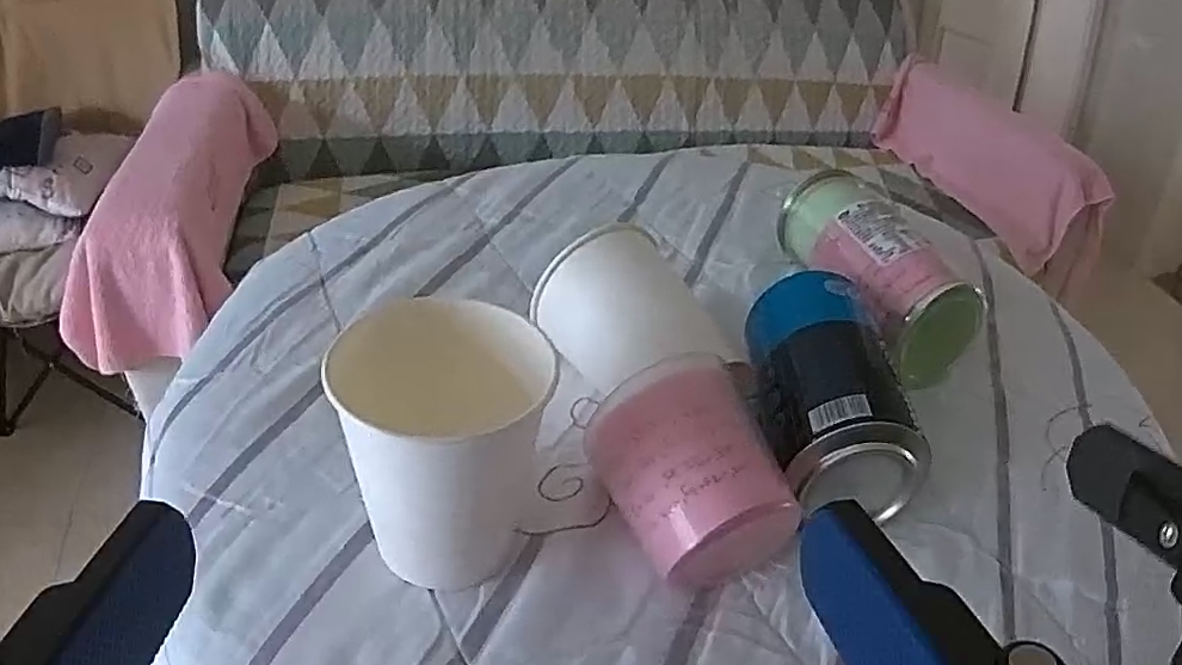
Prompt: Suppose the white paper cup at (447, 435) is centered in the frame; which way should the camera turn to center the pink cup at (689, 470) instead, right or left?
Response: right

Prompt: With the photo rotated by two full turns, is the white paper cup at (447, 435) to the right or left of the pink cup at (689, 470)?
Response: left

